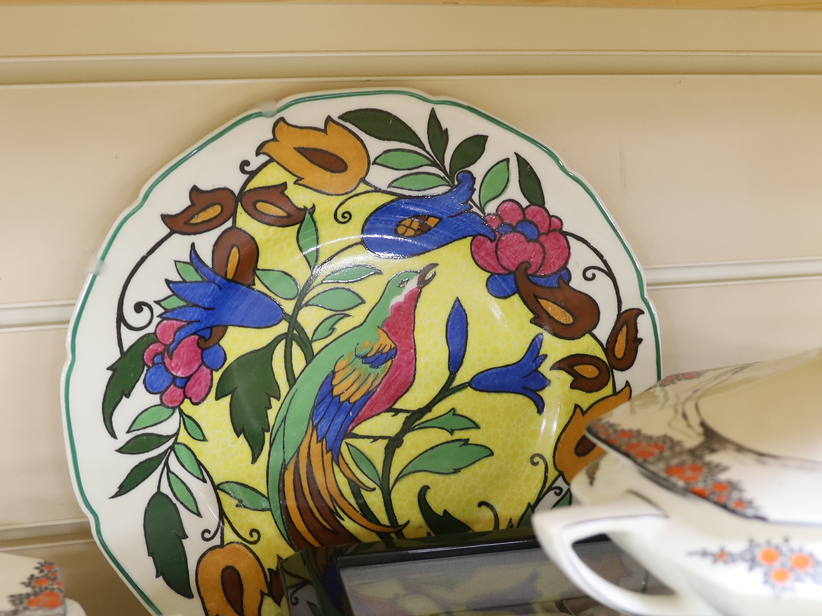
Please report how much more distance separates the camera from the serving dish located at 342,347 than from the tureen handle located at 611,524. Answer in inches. The gap is 5.3 in.
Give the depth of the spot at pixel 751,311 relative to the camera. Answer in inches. That's 23.2 in.
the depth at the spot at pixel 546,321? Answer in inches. It's about 20.9 in away.
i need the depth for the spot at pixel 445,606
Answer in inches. Estimated at 18.5 in.
